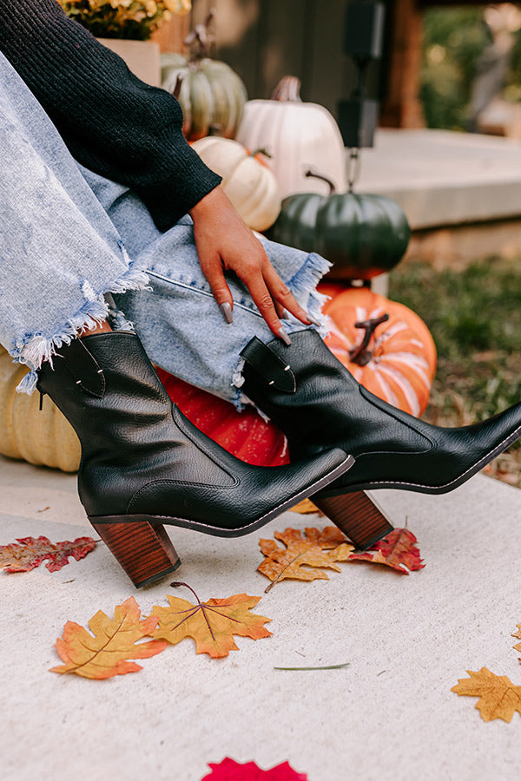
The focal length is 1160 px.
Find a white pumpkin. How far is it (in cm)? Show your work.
Pixel: (295, 140)
Endpoints: (260, 100), (341, 192)
Size in the image = sqrt((341 - 260)**2 + (192 - 100)**2) = 123 px
True size ~ 21.0 cm
Distance = focal length * true size / size in the image = 1160 * 21.0 / 123 = 198.0 cm
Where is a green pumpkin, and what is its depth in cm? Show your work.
Pixel: (346, 232)
Endpoints: (278, 218), (408, 242)
Size in the image = sqrt((408 - 278)**2 + (242 - 218)**2) = 132 px
True size ~ 19.5 cm
Distance = focal length * true size / size in the image = 1160 * 19.5 / 132 = 171.4 cm
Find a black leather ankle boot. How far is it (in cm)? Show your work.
Pixel: (160, 454)
Endpoints: (40, 376), (267, 521)
Size in the image = sqrt((267 - 40)**2 + (521 - 376)**2) = 269 px
True size ~ 26.6 cm
Distance = focal length * true size / size in the image = 1160 * 26.6 / 269 = 114.7 cm
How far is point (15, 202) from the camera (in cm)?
112.9
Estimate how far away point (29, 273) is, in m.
1.131
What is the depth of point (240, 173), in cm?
161.9
